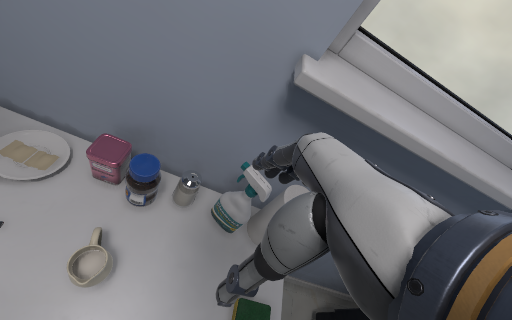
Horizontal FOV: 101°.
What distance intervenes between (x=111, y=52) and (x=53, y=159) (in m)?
0.342

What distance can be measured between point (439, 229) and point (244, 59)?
0.392m

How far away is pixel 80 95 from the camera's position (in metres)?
0.520

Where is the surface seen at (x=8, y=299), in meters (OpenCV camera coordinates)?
(-0.469, 0.264, 0.404)

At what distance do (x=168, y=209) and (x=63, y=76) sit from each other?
1.330 feet

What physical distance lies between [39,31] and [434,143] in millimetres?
795

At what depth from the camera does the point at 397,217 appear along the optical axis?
2.66 inches

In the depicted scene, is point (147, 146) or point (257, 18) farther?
point (147, 146)

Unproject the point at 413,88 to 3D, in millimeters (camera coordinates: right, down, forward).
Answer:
(341, -155, 461)

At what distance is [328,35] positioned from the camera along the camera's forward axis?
33.8cm

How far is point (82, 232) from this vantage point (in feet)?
1.661

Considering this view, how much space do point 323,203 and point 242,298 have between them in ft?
1.886

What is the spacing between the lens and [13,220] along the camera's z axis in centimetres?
46.5

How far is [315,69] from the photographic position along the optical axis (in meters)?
0.346

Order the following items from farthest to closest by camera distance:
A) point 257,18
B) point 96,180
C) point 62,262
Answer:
point 96,180, point 62,262, point 257,18

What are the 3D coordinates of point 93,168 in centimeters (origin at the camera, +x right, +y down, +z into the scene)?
(-41.3, 2.2, 54.1)

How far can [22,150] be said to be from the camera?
532mm

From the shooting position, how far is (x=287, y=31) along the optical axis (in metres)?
0.343

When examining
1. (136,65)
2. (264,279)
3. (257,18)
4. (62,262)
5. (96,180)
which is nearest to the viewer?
(264,279)

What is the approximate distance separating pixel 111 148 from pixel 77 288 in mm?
311

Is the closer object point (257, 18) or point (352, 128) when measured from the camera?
point (257, 18)

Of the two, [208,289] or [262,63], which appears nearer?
[262,63]

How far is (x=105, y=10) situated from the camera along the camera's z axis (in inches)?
14.35
